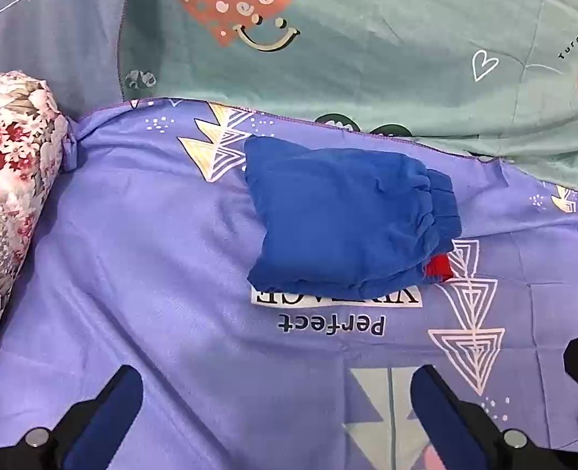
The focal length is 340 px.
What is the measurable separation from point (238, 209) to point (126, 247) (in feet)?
0.41

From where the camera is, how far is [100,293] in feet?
0.98

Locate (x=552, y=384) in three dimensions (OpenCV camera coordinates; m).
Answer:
(0.318, 0.163, 0.284)

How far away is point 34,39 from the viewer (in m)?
0.29

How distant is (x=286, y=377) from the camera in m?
0.29

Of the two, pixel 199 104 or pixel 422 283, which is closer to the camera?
pixel 422 283

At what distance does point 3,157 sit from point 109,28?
0.584 feet

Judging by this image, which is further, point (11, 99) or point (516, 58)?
point (516, 58)

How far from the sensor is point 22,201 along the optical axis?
28.4 cm

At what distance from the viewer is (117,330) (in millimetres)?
283

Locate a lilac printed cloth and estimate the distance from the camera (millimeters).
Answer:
(220, 407), 264 millimeters

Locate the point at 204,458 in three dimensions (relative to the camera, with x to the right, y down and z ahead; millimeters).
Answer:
(-70, 184, 233)

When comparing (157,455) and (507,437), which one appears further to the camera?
(157,455)

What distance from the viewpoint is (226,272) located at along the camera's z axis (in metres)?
0.32

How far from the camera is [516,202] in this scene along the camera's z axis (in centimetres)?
40.7

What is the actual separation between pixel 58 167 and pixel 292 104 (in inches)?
12.83

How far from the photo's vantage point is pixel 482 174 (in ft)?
1.41

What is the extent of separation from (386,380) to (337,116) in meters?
0.34
